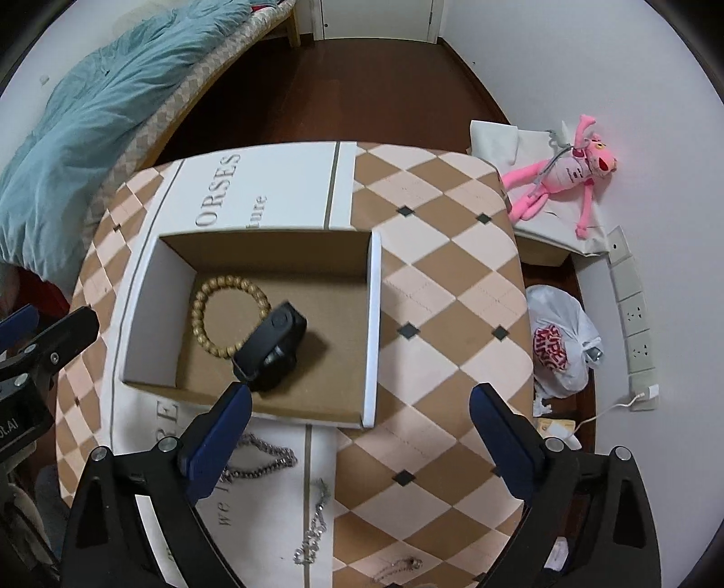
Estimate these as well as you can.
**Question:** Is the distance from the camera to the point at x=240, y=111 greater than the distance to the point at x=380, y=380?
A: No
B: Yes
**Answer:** B

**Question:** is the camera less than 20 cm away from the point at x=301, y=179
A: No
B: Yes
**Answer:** A

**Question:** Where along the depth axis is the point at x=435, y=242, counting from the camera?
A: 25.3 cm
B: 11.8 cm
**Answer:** A

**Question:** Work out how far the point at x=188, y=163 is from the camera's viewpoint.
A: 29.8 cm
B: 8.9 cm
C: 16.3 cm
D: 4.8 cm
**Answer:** A

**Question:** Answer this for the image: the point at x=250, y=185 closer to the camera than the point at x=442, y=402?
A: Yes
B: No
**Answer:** B

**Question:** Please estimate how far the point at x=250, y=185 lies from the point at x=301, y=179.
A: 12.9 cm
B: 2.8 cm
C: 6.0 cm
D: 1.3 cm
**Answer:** C

